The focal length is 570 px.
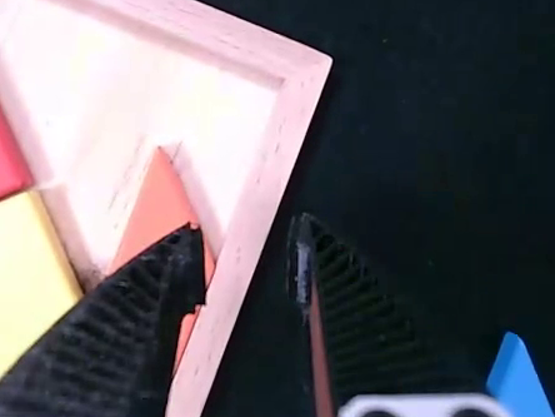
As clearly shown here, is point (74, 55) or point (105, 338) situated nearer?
point (105, 338)

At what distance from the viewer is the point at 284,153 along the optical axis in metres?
0.158

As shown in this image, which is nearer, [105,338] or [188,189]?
[105,338]

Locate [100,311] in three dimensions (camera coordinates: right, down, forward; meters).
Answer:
(-0.032, 0.018, 0.102)

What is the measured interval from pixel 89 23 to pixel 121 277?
78 millimetres

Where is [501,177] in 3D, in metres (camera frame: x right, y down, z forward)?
(0.064, -0.009, 0.167)

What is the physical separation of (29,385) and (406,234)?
0.111 metres

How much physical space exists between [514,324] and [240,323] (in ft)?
0.259

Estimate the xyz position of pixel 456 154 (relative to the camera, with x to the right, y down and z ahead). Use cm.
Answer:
(5.1, -1.6, 16.5)

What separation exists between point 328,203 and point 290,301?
0.097 ft

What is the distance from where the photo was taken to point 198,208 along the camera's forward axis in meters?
0.158

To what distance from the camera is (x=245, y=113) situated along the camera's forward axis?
15.7cm

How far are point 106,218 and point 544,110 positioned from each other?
12.8 centimetres

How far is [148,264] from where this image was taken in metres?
0.116

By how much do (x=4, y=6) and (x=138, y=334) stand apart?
10.5 centimetres

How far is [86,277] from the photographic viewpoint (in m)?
0.157

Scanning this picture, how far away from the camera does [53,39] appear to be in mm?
151

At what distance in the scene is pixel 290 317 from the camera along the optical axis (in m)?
0.164

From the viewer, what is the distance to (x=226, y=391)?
0.164 meters

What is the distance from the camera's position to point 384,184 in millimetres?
164

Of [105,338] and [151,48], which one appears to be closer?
[105,338]
